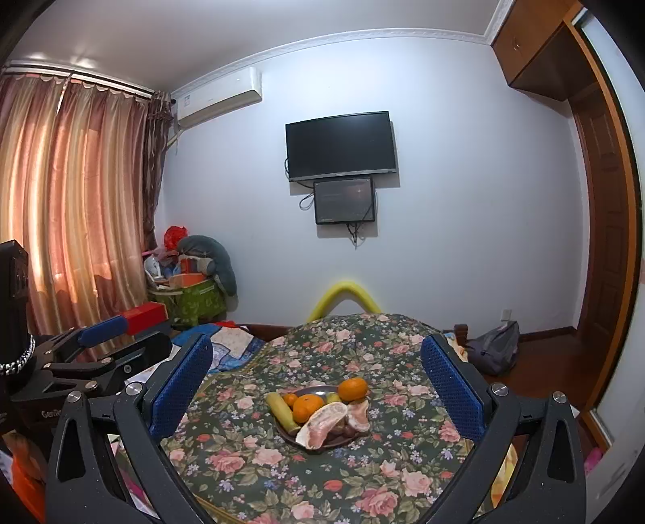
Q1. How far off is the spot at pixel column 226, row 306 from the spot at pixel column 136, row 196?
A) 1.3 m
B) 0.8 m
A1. A

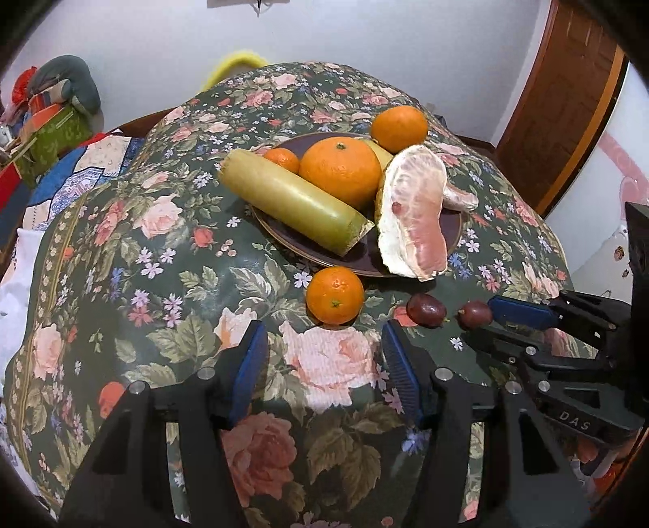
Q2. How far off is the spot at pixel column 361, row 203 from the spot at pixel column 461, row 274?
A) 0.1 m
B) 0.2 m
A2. A

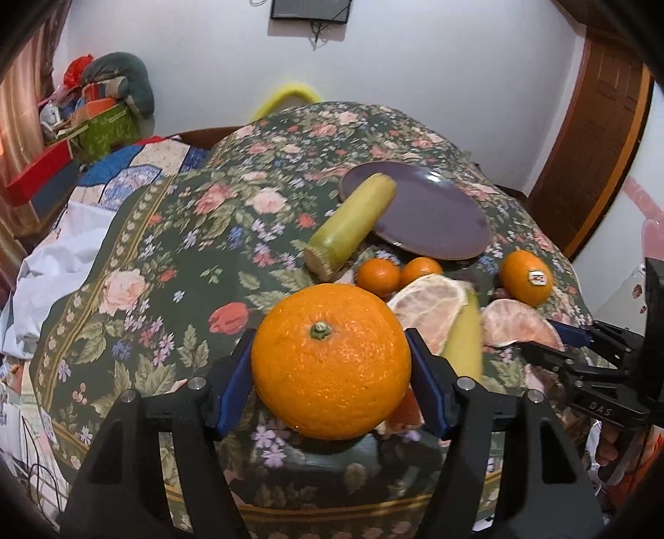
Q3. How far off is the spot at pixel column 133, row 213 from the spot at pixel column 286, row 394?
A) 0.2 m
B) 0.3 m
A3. B

